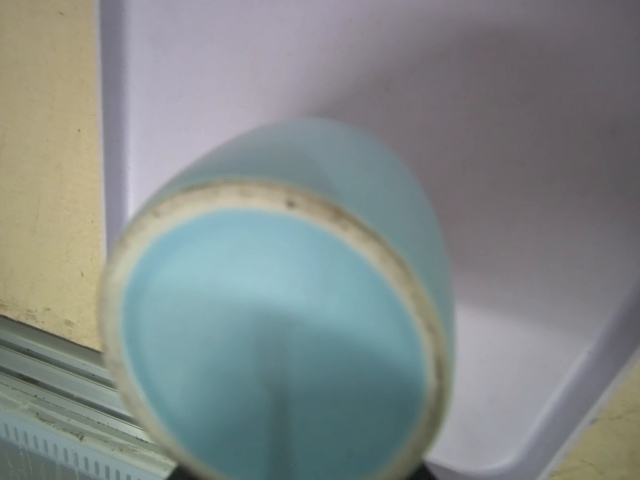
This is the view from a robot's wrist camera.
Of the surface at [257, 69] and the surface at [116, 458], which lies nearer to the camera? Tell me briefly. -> Going with the surface at [257, 69].
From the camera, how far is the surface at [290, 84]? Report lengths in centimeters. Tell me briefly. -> 12.4 cm or so.
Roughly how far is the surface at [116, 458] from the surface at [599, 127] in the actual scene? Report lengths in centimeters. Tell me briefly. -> ~37.6 cm
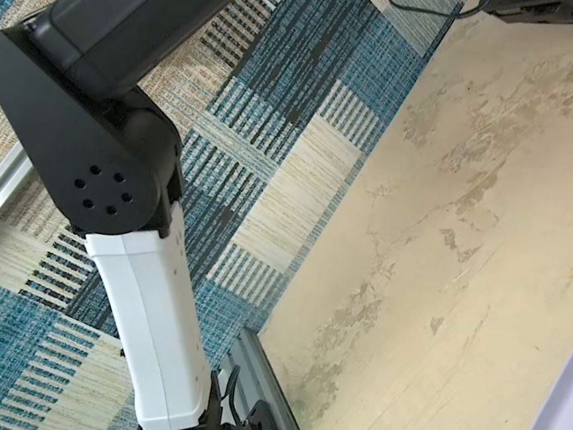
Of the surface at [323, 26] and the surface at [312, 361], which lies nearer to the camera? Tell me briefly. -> Going with the surface at [312, 361].
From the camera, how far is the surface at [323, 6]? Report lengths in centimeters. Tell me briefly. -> 78.0 cm or so.
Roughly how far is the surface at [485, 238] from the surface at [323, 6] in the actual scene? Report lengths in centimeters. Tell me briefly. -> ~53.3 cm
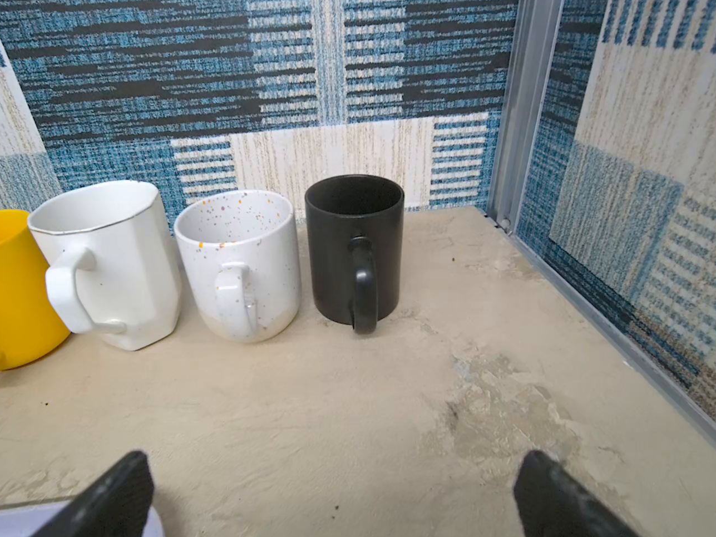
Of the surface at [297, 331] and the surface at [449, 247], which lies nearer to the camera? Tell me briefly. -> Going with the surface at [297, 331].
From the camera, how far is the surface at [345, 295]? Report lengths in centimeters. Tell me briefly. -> 30.1 cm or so.
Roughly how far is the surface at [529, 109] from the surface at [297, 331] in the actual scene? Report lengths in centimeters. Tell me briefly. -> ~36.8 cm
